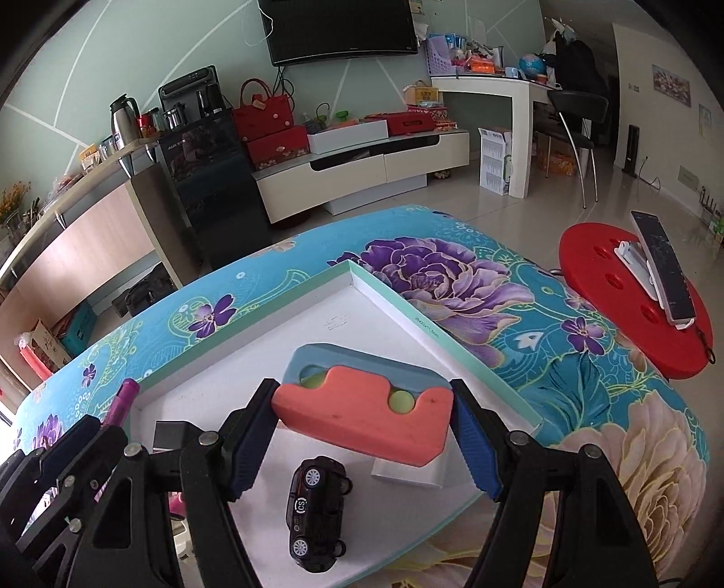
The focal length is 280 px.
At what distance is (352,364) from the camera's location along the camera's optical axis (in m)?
0.112

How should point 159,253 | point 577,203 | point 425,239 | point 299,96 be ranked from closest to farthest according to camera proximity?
1. point 425,239
2. point 159,253
3. point 299,96
4. point 577,203

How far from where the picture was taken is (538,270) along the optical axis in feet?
0.874

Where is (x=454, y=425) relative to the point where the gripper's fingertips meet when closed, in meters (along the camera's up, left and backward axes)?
(-0.009, -0.036, 0.029)

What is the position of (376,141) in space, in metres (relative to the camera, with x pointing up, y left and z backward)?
(0.874, -0.082, -1.239)

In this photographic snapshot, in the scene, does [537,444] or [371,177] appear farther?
[371,177]

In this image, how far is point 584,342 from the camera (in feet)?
0.610

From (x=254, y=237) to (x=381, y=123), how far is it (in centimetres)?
88.1

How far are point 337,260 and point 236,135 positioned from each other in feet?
3.162

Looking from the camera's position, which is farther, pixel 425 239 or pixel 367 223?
pixel 367 223

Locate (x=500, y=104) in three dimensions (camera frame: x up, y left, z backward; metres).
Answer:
(1.753, -1.182, -1.642)

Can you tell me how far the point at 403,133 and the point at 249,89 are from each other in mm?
877

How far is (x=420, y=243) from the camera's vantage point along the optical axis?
1.087ft

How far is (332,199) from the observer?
50.94 inches

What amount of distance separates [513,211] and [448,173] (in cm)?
57.8

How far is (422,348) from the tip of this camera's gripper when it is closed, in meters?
0.108

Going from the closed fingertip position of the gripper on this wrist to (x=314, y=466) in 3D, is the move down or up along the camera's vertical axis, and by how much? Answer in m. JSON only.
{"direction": "down", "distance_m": 0.051}

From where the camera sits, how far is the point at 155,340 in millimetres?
285

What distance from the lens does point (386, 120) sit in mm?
1211

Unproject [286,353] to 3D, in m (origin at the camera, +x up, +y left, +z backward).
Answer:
(-0.038, 0.068, -0.245)

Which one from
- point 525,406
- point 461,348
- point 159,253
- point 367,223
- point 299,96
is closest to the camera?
point 525,406

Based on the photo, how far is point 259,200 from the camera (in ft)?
3.615

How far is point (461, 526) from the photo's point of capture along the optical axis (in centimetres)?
12.2

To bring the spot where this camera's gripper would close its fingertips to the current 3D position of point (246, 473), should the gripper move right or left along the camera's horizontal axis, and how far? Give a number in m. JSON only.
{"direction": "left", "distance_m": 0.038}

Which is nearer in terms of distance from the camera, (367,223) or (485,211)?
(367,223)

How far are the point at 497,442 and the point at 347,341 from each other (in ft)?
0.594

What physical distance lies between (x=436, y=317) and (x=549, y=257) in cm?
106.9
